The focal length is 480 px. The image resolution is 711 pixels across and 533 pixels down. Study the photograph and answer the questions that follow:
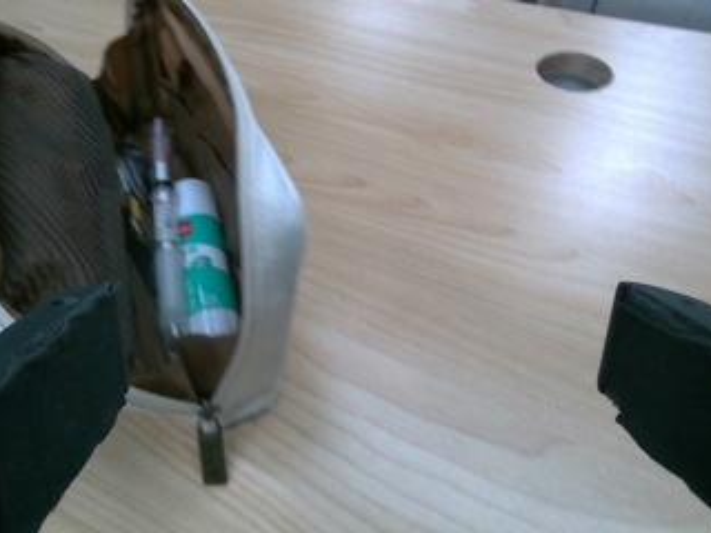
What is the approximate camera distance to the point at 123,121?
280mm

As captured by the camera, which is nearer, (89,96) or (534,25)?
(89,96)

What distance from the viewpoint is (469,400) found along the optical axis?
203mm

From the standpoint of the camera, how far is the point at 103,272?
0.177m

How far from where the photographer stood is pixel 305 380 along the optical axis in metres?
0.209

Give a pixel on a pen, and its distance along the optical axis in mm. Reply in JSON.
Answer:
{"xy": [163, 236], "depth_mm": 214}

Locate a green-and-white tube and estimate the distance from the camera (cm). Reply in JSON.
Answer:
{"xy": [209, 260], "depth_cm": 21.4}

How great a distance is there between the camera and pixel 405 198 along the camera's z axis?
274 mm

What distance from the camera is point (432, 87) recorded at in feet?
1.111

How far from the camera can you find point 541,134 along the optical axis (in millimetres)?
307

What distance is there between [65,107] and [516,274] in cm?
22.5

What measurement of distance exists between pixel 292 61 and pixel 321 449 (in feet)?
0.949

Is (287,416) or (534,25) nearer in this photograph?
(287,416)

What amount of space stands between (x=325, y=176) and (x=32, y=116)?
0.495 ft

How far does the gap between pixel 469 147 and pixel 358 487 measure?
0.207 m

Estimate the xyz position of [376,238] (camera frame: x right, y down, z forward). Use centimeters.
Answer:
(1.1, -1.5, 25.7)

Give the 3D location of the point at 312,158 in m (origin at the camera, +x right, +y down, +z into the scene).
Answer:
(-0.027, -0.066, 0.296)

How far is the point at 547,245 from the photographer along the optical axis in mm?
253

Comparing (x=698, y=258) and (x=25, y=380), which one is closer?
(x=25, y=380)
